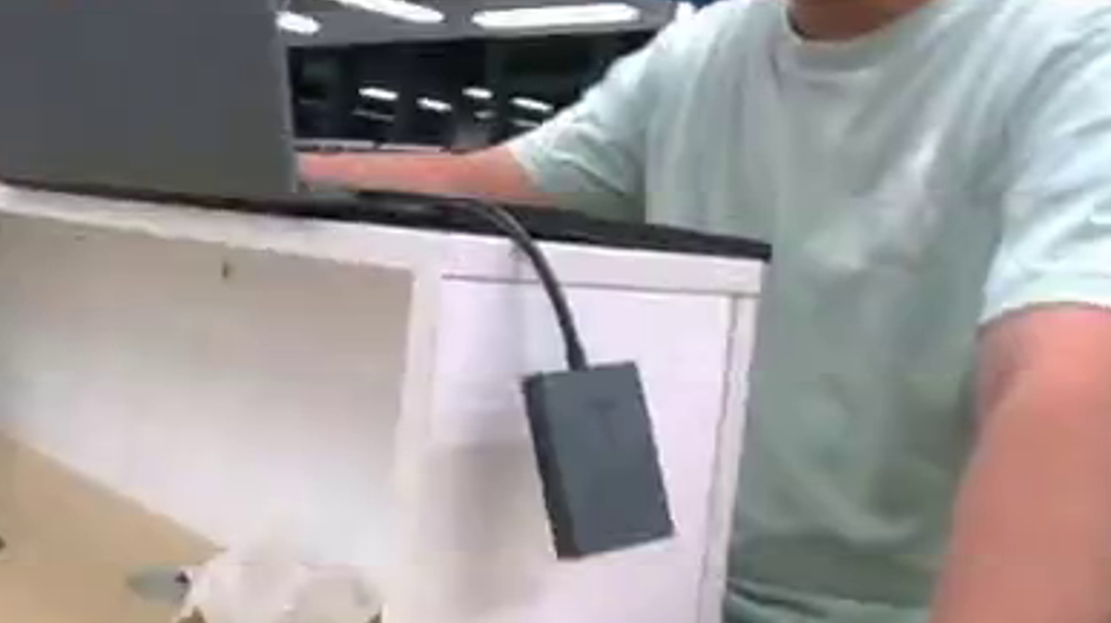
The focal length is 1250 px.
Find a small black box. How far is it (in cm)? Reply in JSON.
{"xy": [592, 432], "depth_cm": 44.8}
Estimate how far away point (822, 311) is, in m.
0.79
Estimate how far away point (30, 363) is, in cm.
118.0
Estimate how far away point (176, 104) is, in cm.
55.4
